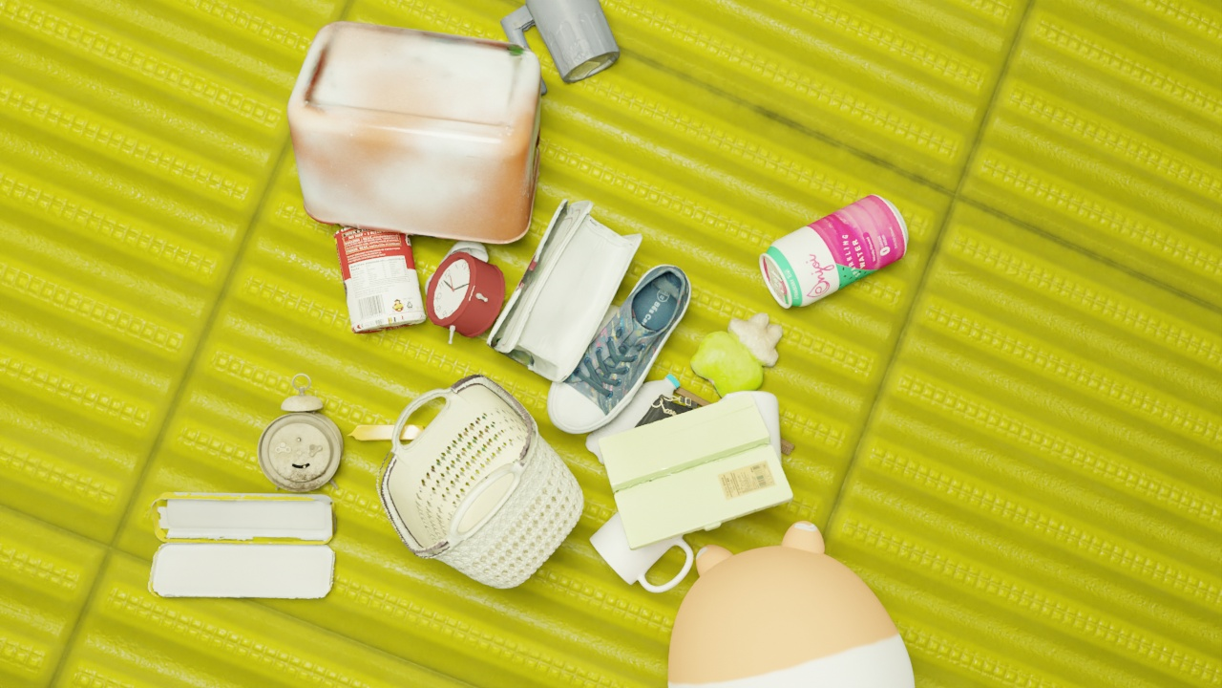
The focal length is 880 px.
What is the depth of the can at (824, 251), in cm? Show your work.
Opposite edges: (766, 284), (903, 219)
Actual size parallel to the image plane ≈ 18.7 cm
Size in the image = √((903 - 766)² + (284 - 219)²) = 152 px
Distance from the camera = focal length × actual size / size in the image = 880 × 18.7 / 152 = 108.3 cm
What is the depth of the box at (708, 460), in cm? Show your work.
Opposite edges: (614, 500), (778, 443)
Actual size parallel to the image plane ≈ 19.1 cm
Size in the image = √((778 - 614)² + (500 - 443)²) = 174 px
Distance from the camera = focal length × actual size / size in the image = 880 × 19.1 / 174 = 96.6 cm
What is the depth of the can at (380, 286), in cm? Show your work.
Opposite edges: (372, 230), (389, 328)
Actual size parallel to the image plane ≈ 11.7 cm
Size in the image = √((389 - 372)² + (328 - 230)²) = 99 px
Distance from the camera = focal length × actual size / size in the image = 880 × 11.7 / 99 = 104.0 cm
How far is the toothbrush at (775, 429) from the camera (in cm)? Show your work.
Opposite edges: (677, 388), (791, 452)
Actual size parallel to the image plane ≈ 16.3 cm
Size in the image = √((791 - 677)² + (452 - 388)²) = 131 px
Distance from the camera = focal length × actual size / size in the image = 880 × 16.3 / 131 = 109.5 cm
